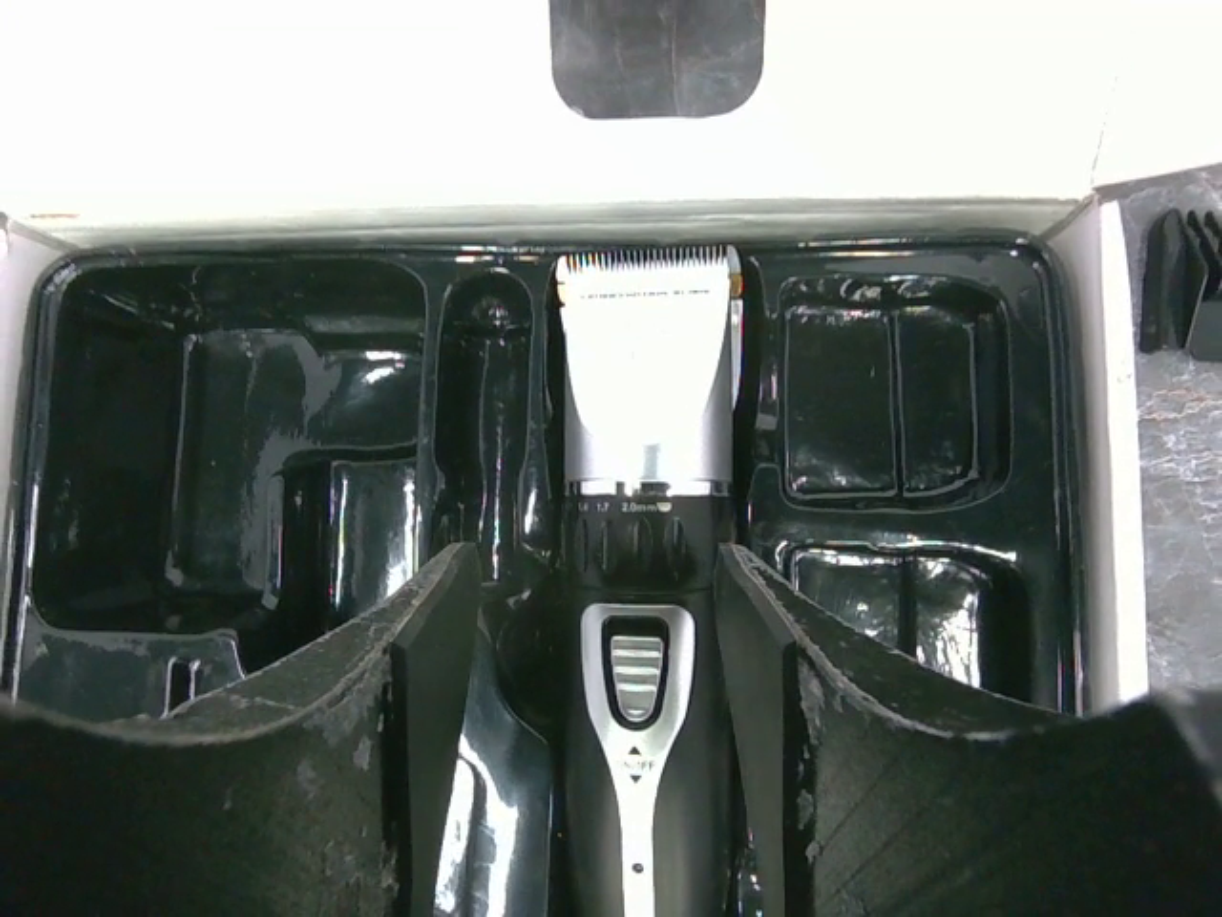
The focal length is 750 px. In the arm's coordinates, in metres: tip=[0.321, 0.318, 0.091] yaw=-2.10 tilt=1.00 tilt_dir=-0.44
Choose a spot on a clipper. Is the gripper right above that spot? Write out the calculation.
Clipper: pixel (652, 319)
Going straight down, the gripper lands at: (614, 563)
Offset right in the picture ≈ 0.010 m
Offset up in the picture ≈ 0.058 m
Picture right, in the arm's axes = (cos(yaw), sin(yaw)) = (cos(-2.10), sin(-2.10)) = (-0.505, -0.863)
Picture up, in the arm's axes = (-sin(yaw), cos(yaw)) = (0.863, -0.505)
Move = offset right · picture right + offset up · picture up = 0.010 · (-0.505, -0.863) + 0.058 · (0.863, -0.505) = (0.045, -0.038) m
New position = tip + move = (0.321, 0.318) + (0.045, -0.038) = (0.366, 0.280) m
Distance to move = √(0.045² + (-0.038)²) = 0.059 m
Lined up (within 0.02 m)? 0.059 ≥ 0.02, so no
